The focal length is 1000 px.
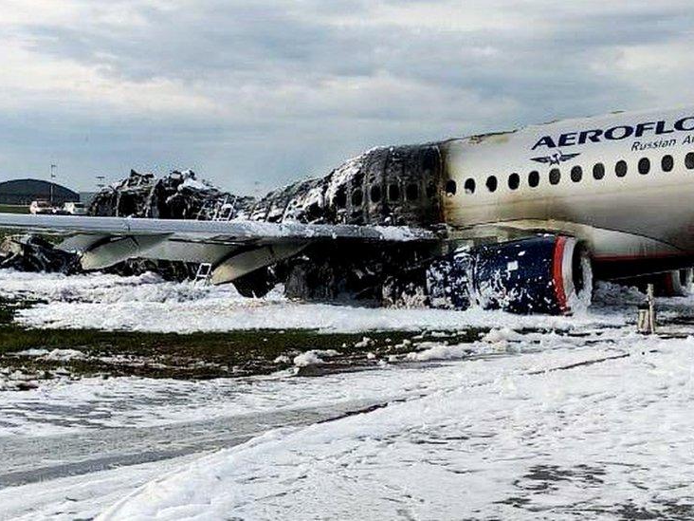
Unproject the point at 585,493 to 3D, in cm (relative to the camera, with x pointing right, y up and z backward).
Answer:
(125, -122, -523)

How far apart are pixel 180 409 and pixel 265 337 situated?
5668 mm

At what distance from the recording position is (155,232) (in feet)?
53.1

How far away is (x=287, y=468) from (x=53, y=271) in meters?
27.0

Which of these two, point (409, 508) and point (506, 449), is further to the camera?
point (506, 449)

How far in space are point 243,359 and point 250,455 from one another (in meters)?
5.61

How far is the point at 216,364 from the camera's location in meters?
11.3

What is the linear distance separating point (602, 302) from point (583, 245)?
2.78m

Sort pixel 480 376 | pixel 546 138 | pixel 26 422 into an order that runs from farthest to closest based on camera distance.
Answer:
pixel 546 138 > pixel 480 376 > pixel 26 422

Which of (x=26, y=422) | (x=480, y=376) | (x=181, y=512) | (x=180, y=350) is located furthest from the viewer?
(x=180, y=350)

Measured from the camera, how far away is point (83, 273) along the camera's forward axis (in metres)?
30.9

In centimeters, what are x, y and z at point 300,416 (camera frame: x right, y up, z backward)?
(-37, -123, -790)

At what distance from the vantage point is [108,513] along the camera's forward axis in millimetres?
4814

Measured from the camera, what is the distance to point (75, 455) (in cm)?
654

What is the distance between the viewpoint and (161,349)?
12.7 m

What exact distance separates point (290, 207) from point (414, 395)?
12.7m

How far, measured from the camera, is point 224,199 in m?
24.8

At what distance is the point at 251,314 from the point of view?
16740mm

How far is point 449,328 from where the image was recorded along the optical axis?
14.7m

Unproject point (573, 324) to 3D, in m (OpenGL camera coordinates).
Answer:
(3.38, -0.95, -14.87)

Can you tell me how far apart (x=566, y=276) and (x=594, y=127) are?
125 inches

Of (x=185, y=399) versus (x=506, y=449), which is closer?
(x=506, y=449)
